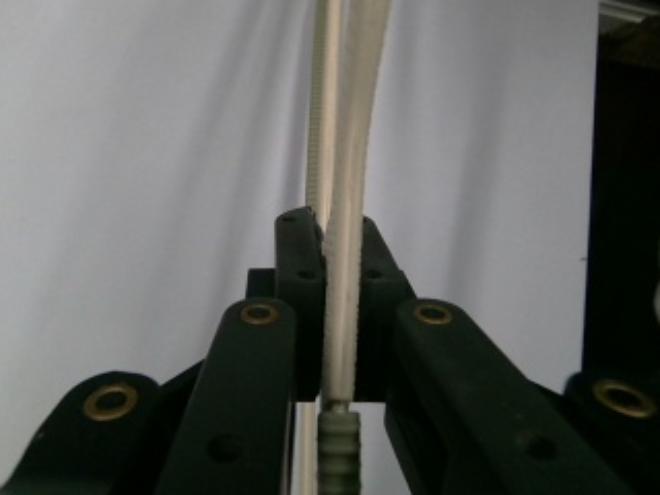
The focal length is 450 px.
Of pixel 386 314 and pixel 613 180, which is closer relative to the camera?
pixel 386 314

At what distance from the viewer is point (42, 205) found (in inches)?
6.66

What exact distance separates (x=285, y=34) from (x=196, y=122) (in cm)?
6.2

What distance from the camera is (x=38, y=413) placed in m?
0.146

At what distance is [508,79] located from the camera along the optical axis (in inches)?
8.38

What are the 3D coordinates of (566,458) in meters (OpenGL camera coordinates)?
(0.026, -0.024, -0.052)

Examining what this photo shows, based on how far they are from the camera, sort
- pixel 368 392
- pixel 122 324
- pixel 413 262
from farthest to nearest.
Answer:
pixel 413 262, pixel 122 324, pixel 368 392

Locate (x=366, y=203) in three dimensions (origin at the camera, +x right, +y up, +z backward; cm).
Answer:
(1.4, 1.8, -18.5)

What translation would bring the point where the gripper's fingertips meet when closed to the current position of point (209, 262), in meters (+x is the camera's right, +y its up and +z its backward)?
(-0.047, 0.002, -0.056)

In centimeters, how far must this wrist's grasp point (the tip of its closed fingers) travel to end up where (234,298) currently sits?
6.5

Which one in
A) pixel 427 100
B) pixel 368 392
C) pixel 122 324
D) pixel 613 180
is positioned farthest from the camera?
pixel 613 180

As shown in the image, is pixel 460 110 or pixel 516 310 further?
pixel 460 110

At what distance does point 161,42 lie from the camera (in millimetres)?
199

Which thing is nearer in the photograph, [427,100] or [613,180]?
[427,100]

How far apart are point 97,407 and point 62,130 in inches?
6.42

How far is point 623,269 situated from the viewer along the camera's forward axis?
25.0 centimetres

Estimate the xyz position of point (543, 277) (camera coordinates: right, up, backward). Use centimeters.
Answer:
(8.3, -1.2, -18.3)

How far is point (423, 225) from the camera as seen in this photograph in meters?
0.185

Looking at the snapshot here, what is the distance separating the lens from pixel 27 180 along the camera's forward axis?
0.171m

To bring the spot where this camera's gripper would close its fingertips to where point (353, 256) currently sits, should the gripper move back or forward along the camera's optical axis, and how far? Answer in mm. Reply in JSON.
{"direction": "back", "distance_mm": 31}

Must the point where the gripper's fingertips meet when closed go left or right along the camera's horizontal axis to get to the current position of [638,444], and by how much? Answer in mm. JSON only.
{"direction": "right", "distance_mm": 37}

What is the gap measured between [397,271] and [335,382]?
27 mm

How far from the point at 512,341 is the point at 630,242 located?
132 millimetres

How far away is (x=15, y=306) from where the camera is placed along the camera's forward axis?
15.6 centimetres

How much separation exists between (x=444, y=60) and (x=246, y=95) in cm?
9.3

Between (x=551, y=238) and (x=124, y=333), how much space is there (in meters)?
0.171

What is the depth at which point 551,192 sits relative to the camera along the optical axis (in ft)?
0.643
